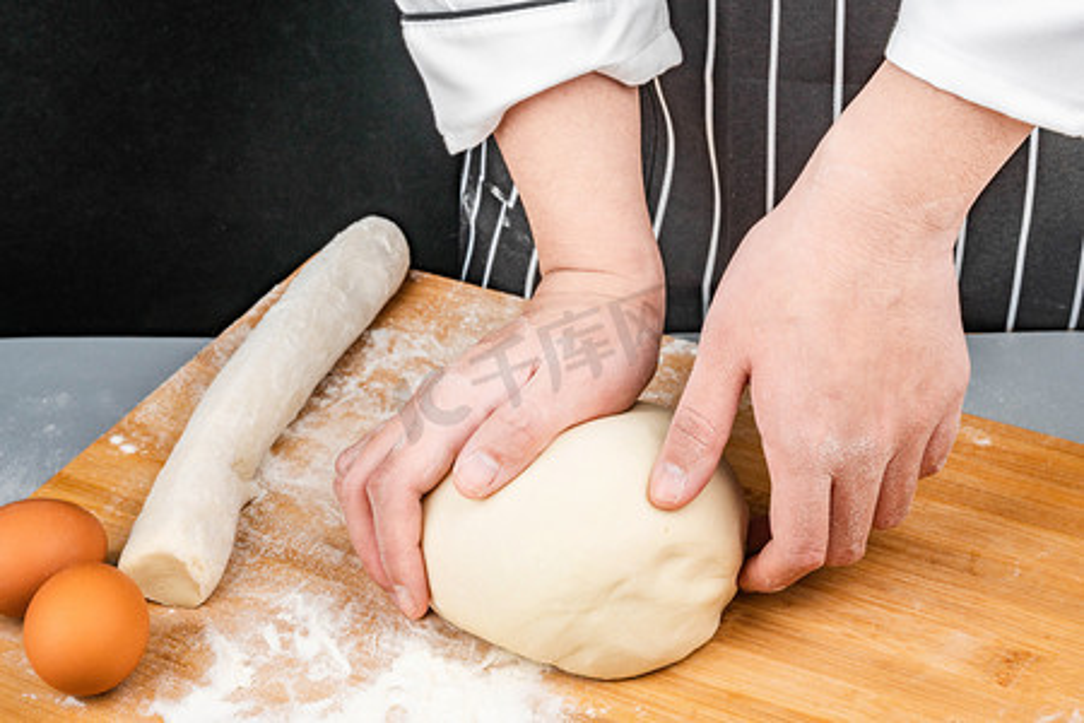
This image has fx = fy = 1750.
Prompt: farther from camera: the white dough seen at x=256, y=410 than the egg seen at x=85, y=630?
Options: Yes | No
Response: Yes

Prompt: Compare the point at x=37, y=569 with the point at x=304, y=430: which one is closer to the camera?
Options: the point at x=37, y=569 | the point at x=304, y=430
Response: the point at x=37, y=569

Prompt: How far away does the ball of dough seen at x=588, y=555 sit from the point where this was shot?
Options: 38.6 centimeters | 70.8 centimeters | 130.0 centimeters | 238.6 centimeters
Response: 70.8 centimeters

Prompt: depth from camera for the point at x=557, y=435
Options: 105.8 centimeters | 74.2 centimeters
Response: 74.2 centimeters

Prompt: How far off is the point at x=523, y=112 from whoever took this picture?
Options: 49.1 centimeters | 79.1 centimeters | 127.5 centimeters
Response: 79.1 centimeters

